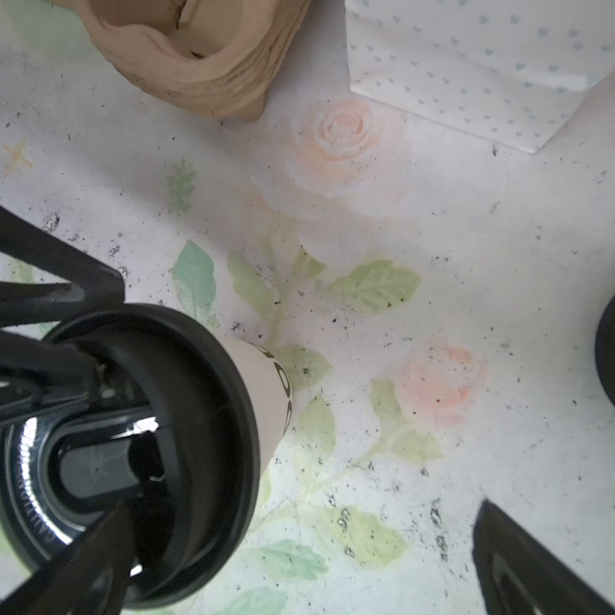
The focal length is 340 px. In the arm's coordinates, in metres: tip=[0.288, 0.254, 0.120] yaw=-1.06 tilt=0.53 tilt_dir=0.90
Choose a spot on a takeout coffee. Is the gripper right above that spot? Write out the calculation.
Takeout coffee: pixel (203, 425)
Spot straight below the gripper: (341, 420)
Offset right in the image ~ -0.027 m
Offset up in the image ~ 0.024 m
Image right, in the arm's axes = (cos(yaw), sin(yaw)) = (cos(-1.06), sin(-1.06)) = (0.489, -0.872)
Image up, in the arm's axes = (-sin(yaw), cos(yaw)) = (0.872, 0.489)
Move = offset right * image right + offset up * image up = -0.027 * (0.489, -0.872) + 0.024 * (0.872, 0.489) = (0.008, 0.035) m
Target = tip + move = (0.288, 0.254) + (0.008, 0.035) = (0.296, 0.289) m
Distance to move = sqrt(0.008**2 + 0.035**2) = 0.036 m
Lined up (within 0.02 m)? 0.036 >= 0.02, so no
